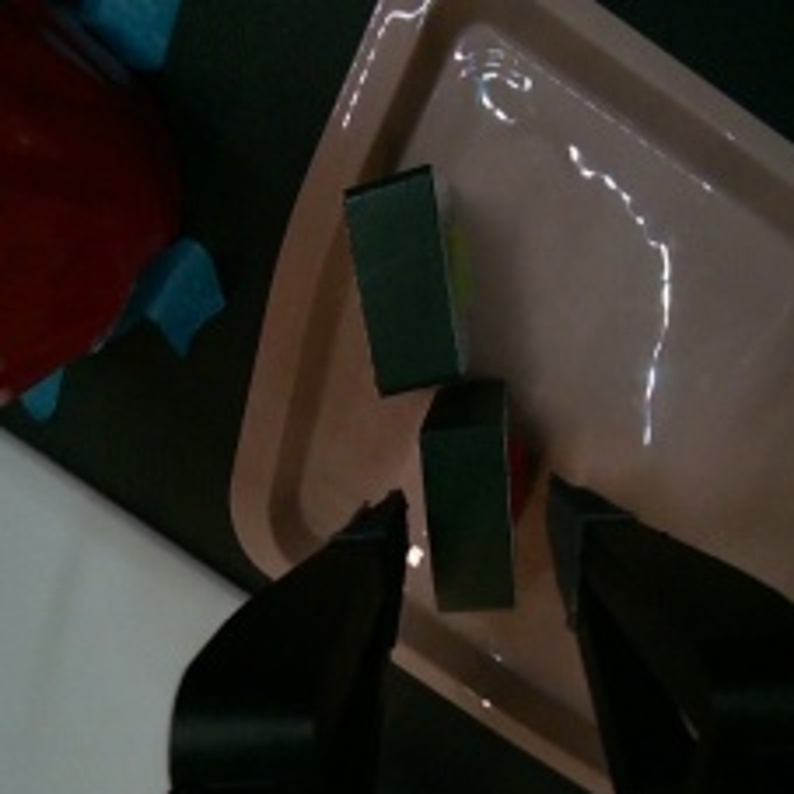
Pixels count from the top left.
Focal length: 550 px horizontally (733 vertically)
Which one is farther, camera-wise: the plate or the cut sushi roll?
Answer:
Probably the plate.
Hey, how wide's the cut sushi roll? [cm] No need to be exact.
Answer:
I'd put it at 2 cm.
